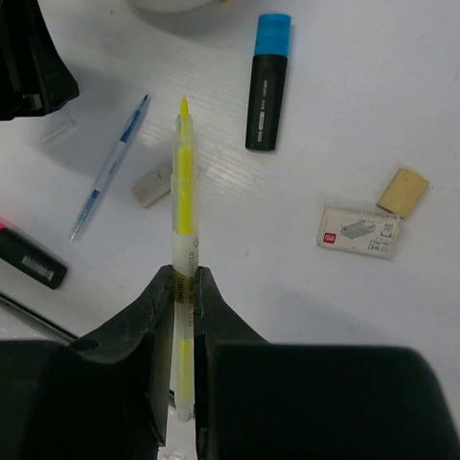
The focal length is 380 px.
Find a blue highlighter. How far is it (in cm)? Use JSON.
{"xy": [268, 81], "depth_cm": 29.1}
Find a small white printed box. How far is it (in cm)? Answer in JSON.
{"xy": [357, 230], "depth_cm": 27.3}
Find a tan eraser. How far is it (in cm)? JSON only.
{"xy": [403, 190], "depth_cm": 27.4}
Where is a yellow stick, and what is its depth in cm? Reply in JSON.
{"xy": [185, 182], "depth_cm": 12.8}
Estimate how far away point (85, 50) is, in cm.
33.8
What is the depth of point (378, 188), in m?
0.289
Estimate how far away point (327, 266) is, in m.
0.298
